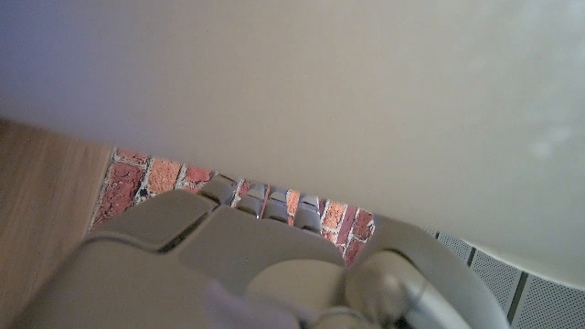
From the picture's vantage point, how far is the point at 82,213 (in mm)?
396

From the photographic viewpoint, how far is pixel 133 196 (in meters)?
0.46

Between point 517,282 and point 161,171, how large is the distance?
143.7 cm

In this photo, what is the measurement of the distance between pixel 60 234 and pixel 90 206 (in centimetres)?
7.5

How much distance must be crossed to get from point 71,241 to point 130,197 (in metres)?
0.11

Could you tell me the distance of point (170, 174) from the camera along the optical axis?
1.586 ft

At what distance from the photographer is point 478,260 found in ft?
3.41

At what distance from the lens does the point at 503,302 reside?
0.92m

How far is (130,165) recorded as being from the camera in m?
0.45

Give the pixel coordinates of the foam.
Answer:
[366,100]

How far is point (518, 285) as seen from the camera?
89.3cm

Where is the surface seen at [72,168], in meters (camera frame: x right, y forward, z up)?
(-0.366, 0.332, 0.005)

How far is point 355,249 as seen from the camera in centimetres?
70.2

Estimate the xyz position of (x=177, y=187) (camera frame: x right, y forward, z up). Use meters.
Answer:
(-0.286, 0.491, -0.036)

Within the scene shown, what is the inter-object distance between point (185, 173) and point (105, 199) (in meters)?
0.16
